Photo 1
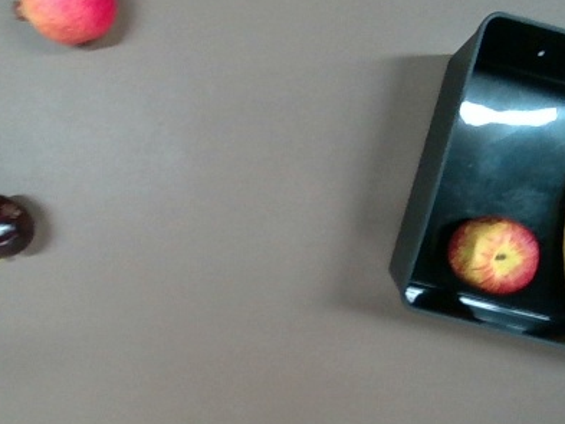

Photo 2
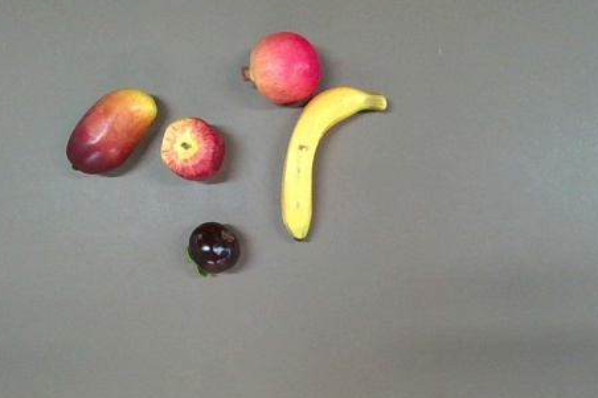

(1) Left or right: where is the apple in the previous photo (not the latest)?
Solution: right
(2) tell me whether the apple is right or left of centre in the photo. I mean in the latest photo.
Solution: left
